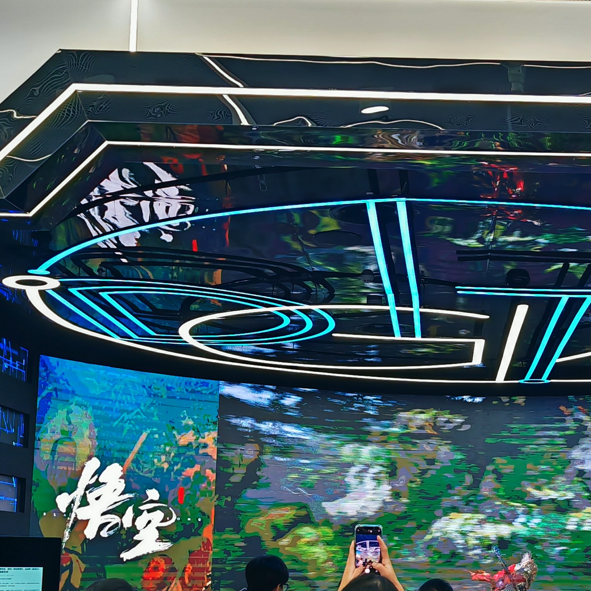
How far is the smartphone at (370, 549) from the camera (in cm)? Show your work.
Edge pixels: (365, 524), (365, 568)
Physical span across the line of sight ≈ 11.8 cm
Span in the image = 568 - 524 = 44 px
Focal length ≈ 1300 px
Depth = focal length * physical span / span in the image = 1300 * 11.8 / 44 = 348.6 cm
